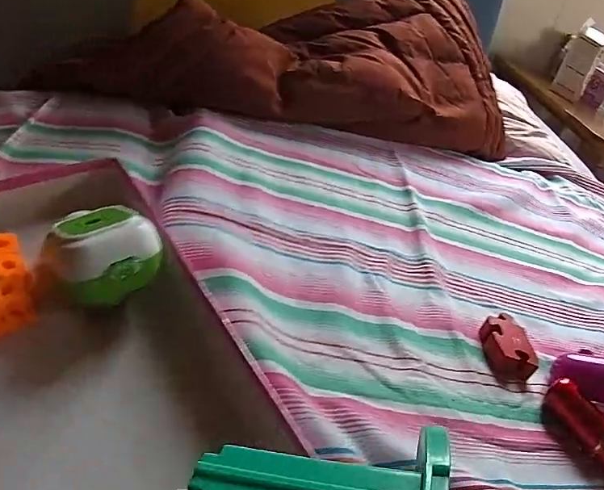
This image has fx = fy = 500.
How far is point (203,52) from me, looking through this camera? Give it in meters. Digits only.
0.432
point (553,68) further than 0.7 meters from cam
yes
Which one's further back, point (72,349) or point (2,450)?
point (72,349)
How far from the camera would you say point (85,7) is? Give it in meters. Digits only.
0.853
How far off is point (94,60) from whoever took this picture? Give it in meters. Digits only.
0.437
